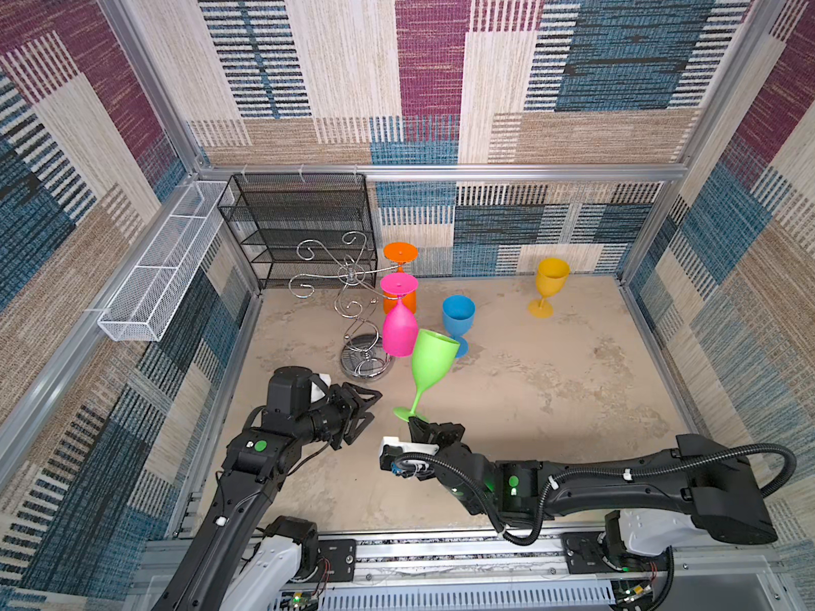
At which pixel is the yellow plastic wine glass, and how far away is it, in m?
(551, 277), 1.024 m
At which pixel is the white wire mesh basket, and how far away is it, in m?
(142, 310), 0.709 m
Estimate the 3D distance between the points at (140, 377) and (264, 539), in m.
0.411
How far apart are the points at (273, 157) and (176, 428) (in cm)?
67.3
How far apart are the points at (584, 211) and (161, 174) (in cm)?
106.7
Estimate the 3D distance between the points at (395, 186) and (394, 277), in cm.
35.5
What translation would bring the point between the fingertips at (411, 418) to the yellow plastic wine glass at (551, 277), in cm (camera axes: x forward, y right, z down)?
29.7, 35.8, -29.7
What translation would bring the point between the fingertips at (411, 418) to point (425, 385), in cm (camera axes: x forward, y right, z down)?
1.2, 2.5, -6.0
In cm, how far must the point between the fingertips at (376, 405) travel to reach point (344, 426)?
10.4
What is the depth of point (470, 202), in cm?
108.0
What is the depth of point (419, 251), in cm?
120.7
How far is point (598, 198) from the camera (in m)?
1.081
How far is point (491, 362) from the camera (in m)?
1.048
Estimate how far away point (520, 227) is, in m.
1.155
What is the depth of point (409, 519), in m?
0.797
